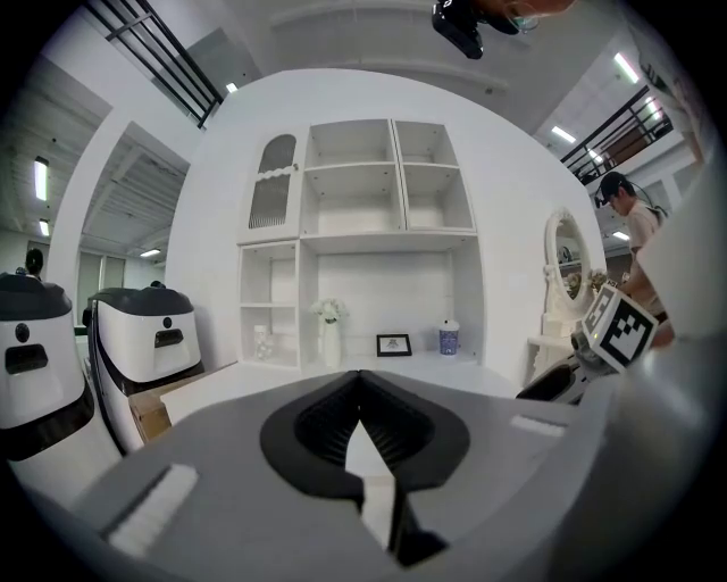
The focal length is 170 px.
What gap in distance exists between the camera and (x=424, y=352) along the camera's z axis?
2.387ft

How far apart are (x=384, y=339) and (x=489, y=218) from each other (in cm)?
89.0

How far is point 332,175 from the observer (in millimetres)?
677

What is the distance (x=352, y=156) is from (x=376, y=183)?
335mm

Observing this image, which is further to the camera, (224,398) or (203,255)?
(203,255)

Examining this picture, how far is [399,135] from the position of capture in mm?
720

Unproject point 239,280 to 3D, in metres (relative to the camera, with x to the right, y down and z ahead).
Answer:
(-0.497, -0.034, 0.624)

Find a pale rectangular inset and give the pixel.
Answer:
(155, 512)

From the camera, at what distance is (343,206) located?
0.860 metres

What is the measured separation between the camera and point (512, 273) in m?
0.781

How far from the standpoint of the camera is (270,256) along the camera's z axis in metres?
0.773

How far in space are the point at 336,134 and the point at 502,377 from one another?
1278 mm

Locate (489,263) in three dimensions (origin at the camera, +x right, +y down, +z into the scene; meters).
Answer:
(0.698, -0.137, 0.793)

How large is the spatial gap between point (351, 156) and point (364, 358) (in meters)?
1.105

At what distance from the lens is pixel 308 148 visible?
2.130 ft

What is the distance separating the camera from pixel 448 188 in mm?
722

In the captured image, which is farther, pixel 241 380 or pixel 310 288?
pixel 310 288
